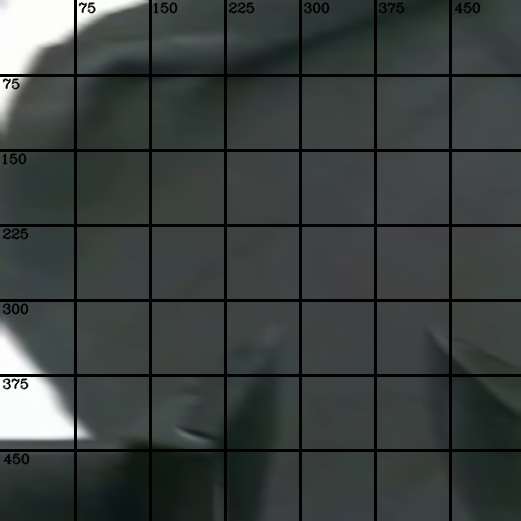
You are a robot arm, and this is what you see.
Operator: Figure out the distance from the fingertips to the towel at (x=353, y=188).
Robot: 0.088 metres
